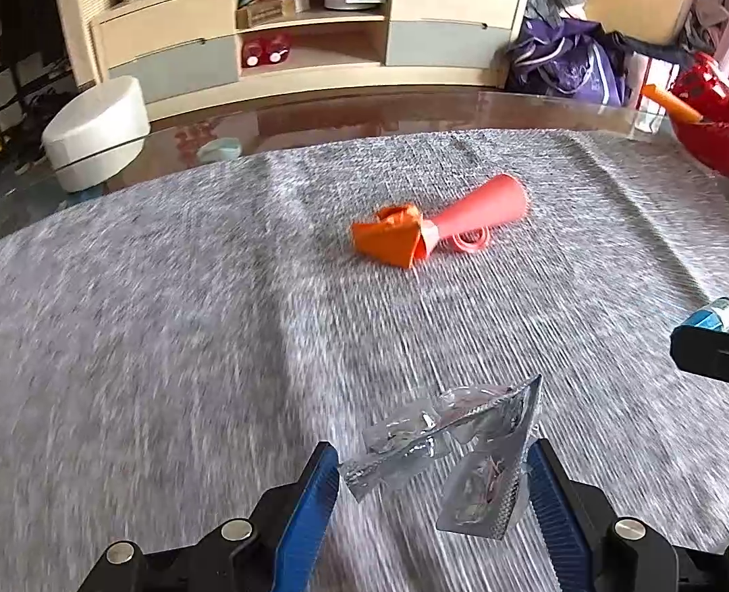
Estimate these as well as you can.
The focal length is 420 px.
1. farther from camera: the spot at pixel (244,145) than the spot at pixel (149,417)?
Yes.
2. Is the spot at pixel (471,171) in front of the spot at pixel (217,470), as seen from the camera?
No.
3. Along the viewing direction, how far away is the spot at pixel (575,46)? Give it in cm.
About 127.2 cm.
4. Estimate depth: the spot at pixel (385,145). Give it in cm.
About 35.7 cm.
5. Depth estimate for the spot at pixel (613,444), please. Give it in cm.
About 18.5 cm.
6. For the log: distance between the spot at pixel (613,444) and the spot at pixel (575,46)? Give it in cm.
About 167.0 cm.
7. Between the spot at pixel (149,417) and the spot at pixel (217,470), how far is it? Give it in cm.
About 5.3 cm.
